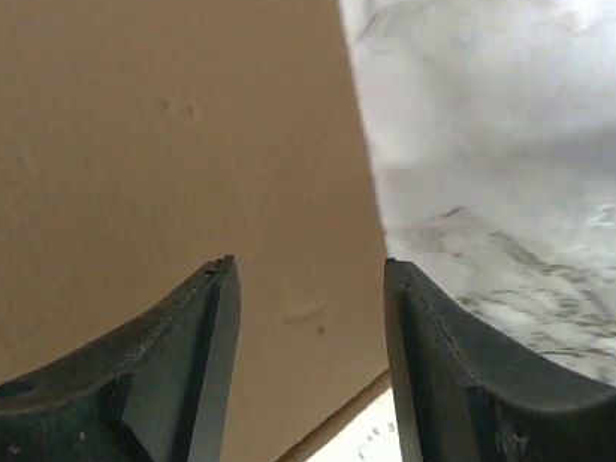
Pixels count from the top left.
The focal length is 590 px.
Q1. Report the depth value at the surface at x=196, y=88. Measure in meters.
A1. 0.160

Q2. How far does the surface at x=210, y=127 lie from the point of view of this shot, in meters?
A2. 0.165

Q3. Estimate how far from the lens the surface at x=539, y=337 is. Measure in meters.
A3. 0.187

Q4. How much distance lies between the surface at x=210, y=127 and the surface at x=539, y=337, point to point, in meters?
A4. 0.122

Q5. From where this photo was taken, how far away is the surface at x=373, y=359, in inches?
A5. 8.9

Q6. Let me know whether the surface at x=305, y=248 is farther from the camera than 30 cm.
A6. no

